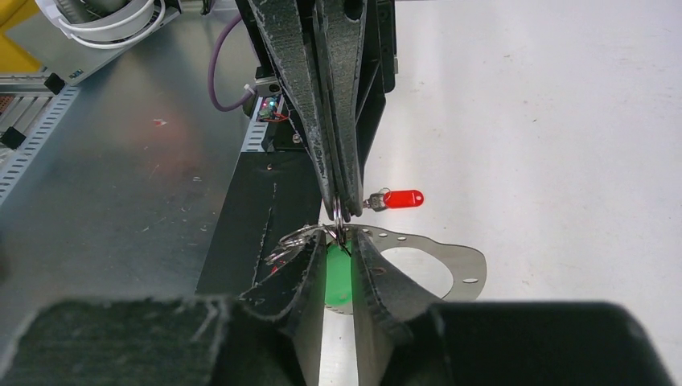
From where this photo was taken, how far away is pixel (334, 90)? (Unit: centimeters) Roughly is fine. 14 centimeters
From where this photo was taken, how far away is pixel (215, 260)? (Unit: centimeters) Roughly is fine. 40 centimeters
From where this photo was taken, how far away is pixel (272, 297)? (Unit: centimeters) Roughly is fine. 8 centimeters
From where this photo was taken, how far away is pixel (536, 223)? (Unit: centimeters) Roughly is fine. 39 centimeters
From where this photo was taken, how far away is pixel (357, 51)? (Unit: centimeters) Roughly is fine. 14 centimeters
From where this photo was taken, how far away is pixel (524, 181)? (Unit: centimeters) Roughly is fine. 42 centimeters
